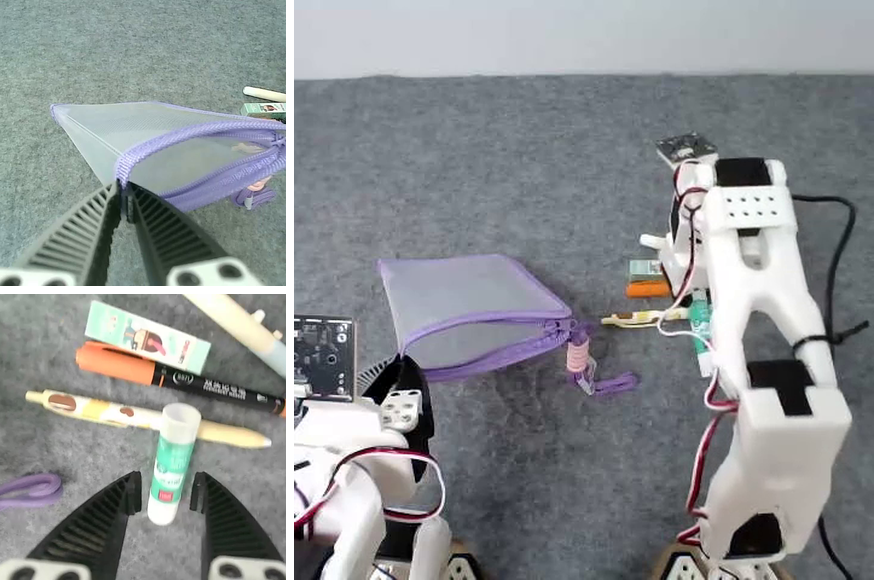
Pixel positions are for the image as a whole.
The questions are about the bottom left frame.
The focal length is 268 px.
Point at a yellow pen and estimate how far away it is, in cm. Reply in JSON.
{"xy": [118, 412], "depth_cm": 15.5}
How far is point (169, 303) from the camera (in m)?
0.139
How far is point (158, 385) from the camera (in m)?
0.149
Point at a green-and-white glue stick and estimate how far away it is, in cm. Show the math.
Location: (172, 463)
Edge pixels: (155, 460), (187, 468)
Size in pixels = sqrt((187 - 155)^2 + (468 - 460)^2) = 33 px
Actual size ≈ 1.9 cm
Depth = focal length * actual size / size in pixels = 268 * 1.9 / 33 = 15.4 cm
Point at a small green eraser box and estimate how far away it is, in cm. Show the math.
Location: (147, 329)
Edge pixels: (87, 317), (205, 359)
Size in pixels = sqrt((205 - 87)^2 + (359 - 317)^2) = 125 px
Actual size ≈ 6.1 cm
Depth = focal length * actual size / size in pixels = 268 * 6.1 / 125 = 13.1 cm
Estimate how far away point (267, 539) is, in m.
0.085
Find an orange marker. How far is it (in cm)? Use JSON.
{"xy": [207, 383], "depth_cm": 15.0}
